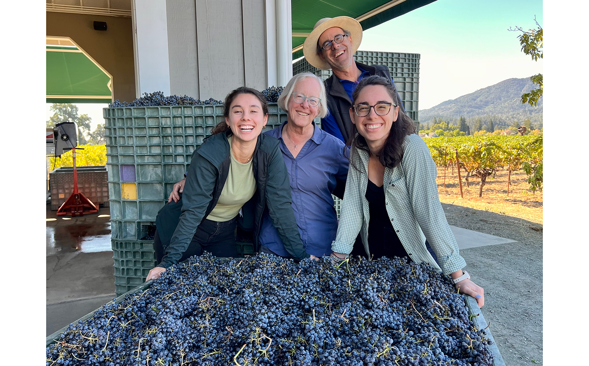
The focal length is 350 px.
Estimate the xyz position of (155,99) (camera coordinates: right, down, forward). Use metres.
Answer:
(-0.95, -0.57, 2.40)

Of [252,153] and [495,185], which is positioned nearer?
[252,153]

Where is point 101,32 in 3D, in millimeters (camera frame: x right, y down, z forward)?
(-4046, -3156, 7379)

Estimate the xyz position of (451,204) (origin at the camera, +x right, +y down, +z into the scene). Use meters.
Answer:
(4.13, 0.57, 9.28)

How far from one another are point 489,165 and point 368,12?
17.6ft

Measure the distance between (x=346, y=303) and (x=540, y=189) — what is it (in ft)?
24.0

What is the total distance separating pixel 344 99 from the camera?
101 inches

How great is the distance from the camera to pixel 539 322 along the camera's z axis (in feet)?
10.8

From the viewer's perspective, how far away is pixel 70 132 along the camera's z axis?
7.31 meters

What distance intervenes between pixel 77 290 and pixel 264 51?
3.17 m

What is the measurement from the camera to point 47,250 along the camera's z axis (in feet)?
16.5

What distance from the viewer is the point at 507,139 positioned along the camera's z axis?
12.5m

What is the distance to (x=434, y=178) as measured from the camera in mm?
1629

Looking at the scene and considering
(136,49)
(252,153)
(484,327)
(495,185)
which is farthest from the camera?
(495,185)

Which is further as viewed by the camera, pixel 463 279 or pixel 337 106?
pixel 337 106

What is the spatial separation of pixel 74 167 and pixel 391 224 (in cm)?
716

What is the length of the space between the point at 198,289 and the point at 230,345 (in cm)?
31

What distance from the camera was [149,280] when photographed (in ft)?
4.99

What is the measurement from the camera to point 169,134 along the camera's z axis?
7.86ft

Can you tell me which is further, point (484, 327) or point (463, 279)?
point (463, 279)

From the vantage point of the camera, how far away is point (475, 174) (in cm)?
1041

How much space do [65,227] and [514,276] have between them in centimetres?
707

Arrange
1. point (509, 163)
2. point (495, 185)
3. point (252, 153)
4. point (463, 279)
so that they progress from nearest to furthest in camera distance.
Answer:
point (463, 279) < point (252, 153) < point (509, 163) < point (495, 185)
